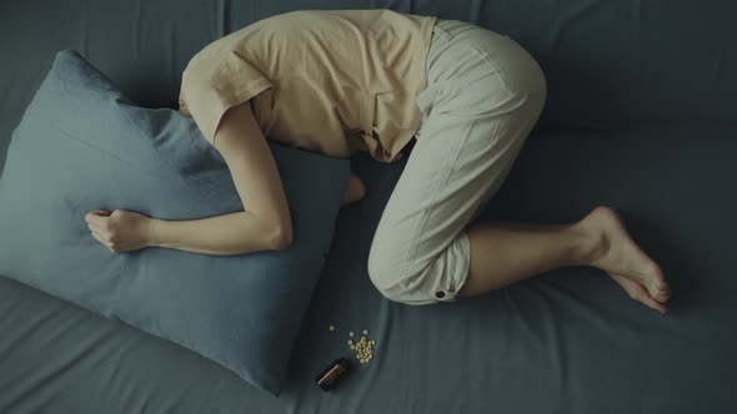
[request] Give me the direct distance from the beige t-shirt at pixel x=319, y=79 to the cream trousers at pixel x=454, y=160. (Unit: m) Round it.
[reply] About 0.3 metres.
